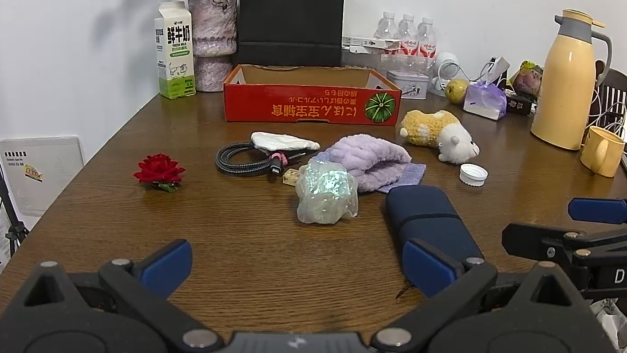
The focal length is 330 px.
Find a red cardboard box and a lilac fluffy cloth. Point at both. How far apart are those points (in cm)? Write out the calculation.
Red cardboard box: at (256, 93), depth ≈ 58.5 cm
Lilac fluffy cloth: at (375, 161), depth ≈ 36.8 cm
Gap in the image plane ≈ 20.2 cm
Depth gap = 58.5 - 36.8 = 21.7 cm
Distance = √(gap in the image plane² + depth gap²) = √(20.2² + 21.7²) = 29.6 cm
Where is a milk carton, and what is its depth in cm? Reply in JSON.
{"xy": [172, 27], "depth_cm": 69.2}
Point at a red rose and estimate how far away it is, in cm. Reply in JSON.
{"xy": [158, 167], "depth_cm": 36.8}
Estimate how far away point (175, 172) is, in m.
0.379
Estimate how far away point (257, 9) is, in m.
0.746
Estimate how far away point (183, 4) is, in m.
0.719
